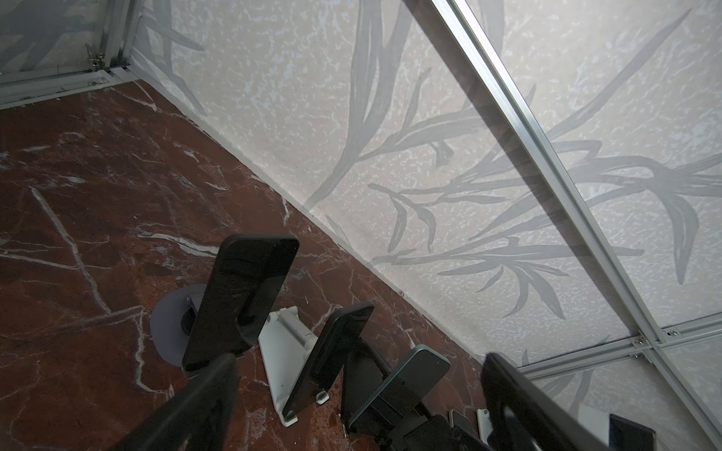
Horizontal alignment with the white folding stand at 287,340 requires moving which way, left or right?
Left.
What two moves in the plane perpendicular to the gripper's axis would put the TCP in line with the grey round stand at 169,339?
19.6cm to the left, 13.0cm down.
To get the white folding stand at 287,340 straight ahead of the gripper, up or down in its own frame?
Down.
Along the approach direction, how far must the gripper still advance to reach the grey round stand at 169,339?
12.7cm.
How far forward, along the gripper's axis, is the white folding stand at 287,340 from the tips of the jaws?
17.1cm.
